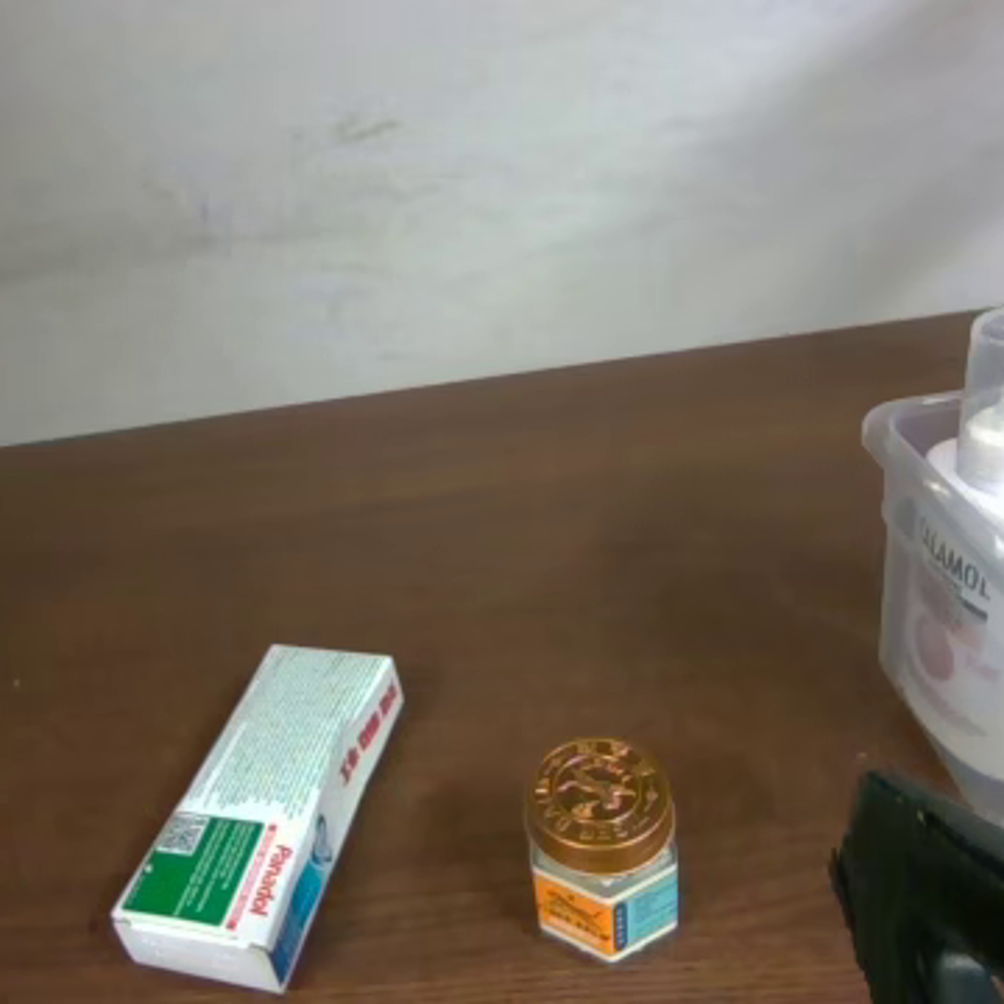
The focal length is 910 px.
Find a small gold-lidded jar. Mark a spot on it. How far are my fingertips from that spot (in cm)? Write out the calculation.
Where the fingertips would meet: at (405, 825), depth ≈ 9.5 cm
Small gold-lidded jar: at (598, 796), depth ≈ 24.0 cm
Ahead = object depth - fingertip depth = 24.0 - 9.5 = 14.5 cm
Right of the fingertips ≈ 5.0 cm
Down from the fingertips ≈ 4.4 cm
Total distance = √(ahead² + right² + down²) = √(14.5² + 5.0² + 4.4²) = 16.0 cm
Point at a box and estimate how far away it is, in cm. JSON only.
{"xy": [216, 910], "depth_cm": 25.1}
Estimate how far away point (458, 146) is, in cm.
55.1
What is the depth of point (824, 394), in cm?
52.4
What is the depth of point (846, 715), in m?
0.315
